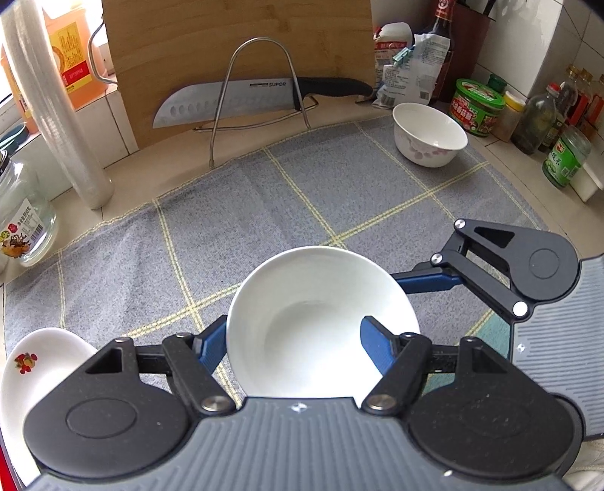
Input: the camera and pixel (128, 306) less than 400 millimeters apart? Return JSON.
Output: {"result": true}
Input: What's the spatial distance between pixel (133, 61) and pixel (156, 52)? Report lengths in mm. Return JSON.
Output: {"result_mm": 27}
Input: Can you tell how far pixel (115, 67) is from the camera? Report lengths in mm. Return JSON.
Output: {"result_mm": 200}
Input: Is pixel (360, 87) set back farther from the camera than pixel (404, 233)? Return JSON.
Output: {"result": true}
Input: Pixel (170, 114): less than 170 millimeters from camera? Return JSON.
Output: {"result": false}
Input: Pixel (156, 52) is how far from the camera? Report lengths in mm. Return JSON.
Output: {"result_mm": 215}
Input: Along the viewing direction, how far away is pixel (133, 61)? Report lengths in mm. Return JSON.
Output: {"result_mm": 207}
